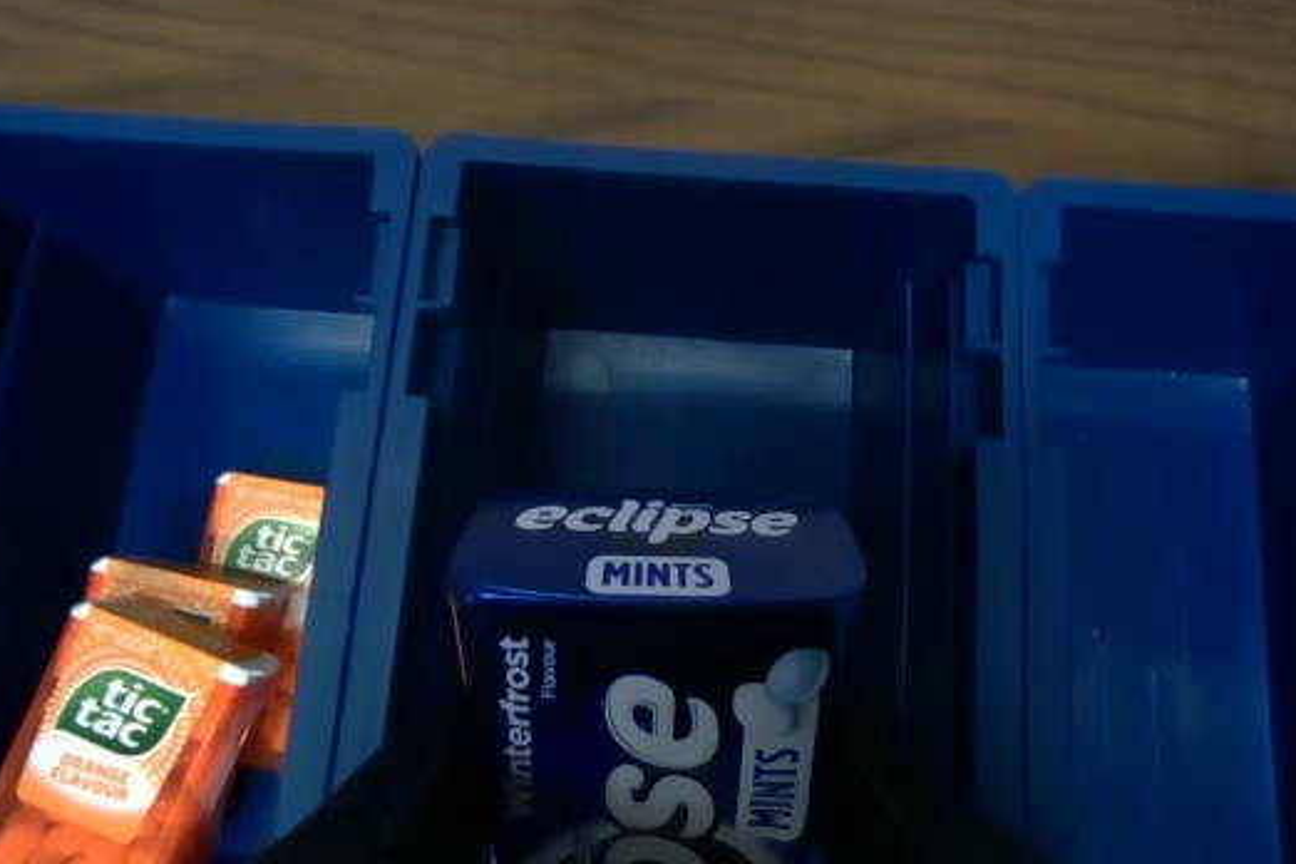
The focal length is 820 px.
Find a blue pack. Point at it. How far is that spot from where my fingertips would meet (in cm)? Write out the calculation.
Where the fingertips would meet: pixel (673, 675), depth ≈ 9.9 cm
Blue pack: pixel (656, 607), depth ≈ 7.3 cm
Forward = object depth − fingertip depth = 7.3 − 9.9 = -2.6 cm
Right of the fingertips ≈ -0.2 cm
Down from the fingertips ≈ -1.4 cm
Straight-line distance = √(forward² + right² + down²) = √((-2.6)² + (-0.2)² + (-1.4)²) = 3.0 cm
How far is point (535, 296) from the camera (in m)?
0.186
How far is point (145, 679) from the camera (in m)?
0.149
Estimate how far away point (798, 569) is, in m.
0.077
